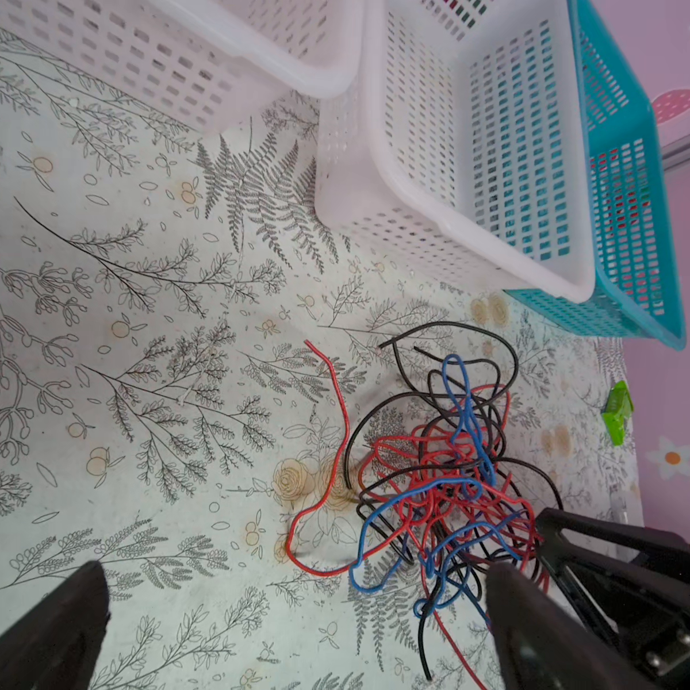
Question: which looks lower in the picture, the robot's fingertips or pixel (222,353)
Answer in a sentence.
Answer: The robot's fingertips are lower in the picture.

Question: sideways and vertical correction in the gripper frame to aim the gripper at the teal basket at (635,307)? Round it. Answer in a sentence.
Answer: Go 32 centimetres to the right and 4 centimetres down.

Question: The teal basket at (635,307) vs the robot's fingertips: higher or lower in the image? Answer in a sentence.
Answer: The teal basket at (635,307) is higher in the image.

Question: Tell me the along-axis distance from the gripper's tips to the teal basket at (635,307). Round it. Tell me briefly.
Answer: 29 centimetres from the fingertips.

